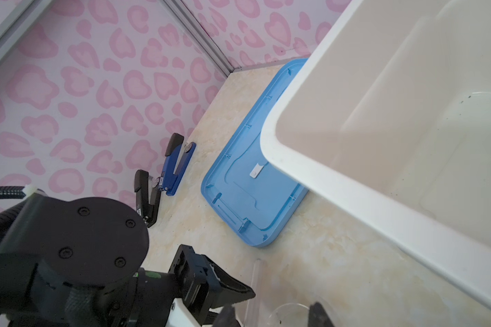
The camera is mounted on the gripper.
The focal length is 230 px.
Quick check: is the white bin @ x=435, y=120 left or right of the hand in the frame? Right
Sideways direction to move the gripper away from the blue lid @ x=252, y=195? Right
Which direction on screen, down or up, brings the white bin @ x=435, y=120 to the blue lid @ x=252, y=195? Down
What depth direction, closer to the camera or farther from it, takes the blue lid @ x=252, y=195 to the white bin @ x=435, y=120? Closer
